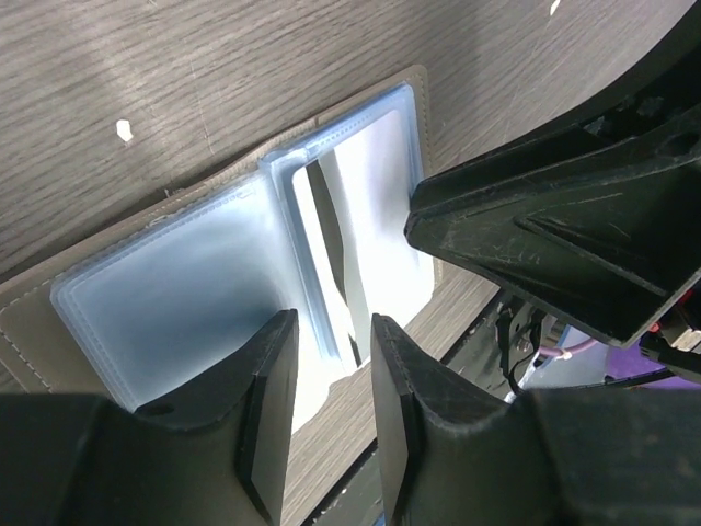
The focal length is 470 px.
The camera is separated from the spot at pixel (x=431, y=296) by 23.5 cm.
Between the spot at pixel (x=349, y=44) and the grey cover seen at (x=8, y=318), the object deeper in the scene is the spot at pixel (x=349, y=44).
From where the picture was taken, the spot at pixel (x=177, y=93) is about 11.4 cm away.
